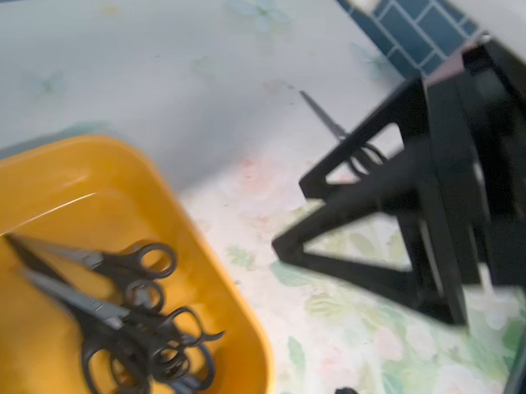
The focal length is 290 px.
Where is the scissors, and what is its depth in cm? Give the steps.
Position in the image: (134, 278)
Edge pixels: (27, 238), (163, 278)
Size in the image = sqrt((163 - 27)^2 + (278 - 238)^2) = 142 px
Actual size ≈ 11.4 cm
Distance = focal length * actual size / size in the image = 290 * 11.4 / 142 = 23.3 cm
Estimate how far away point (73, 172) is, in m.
0.241
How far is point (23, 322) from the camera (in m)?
0.222
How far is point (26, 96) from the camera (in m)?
0.294
